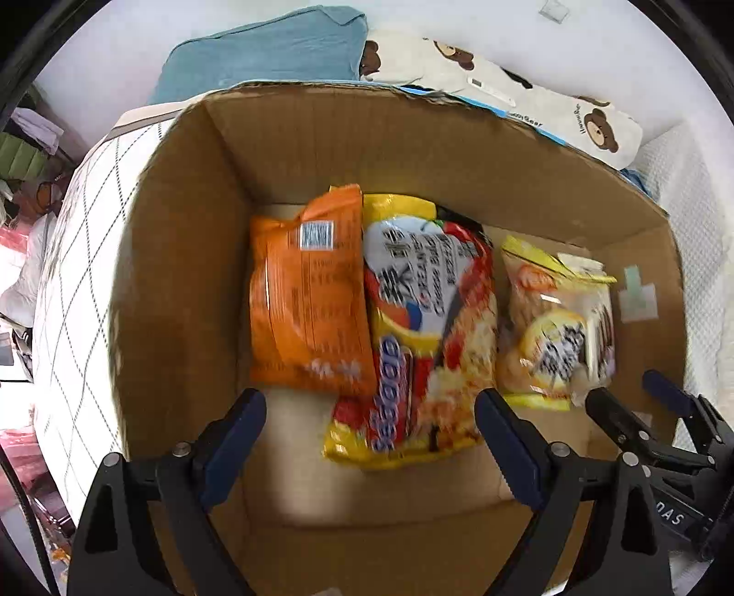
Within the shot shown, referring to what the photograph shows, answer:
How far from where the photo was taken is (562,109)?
1.989 ft

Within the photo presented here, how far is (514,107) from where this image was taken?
0.649 meters
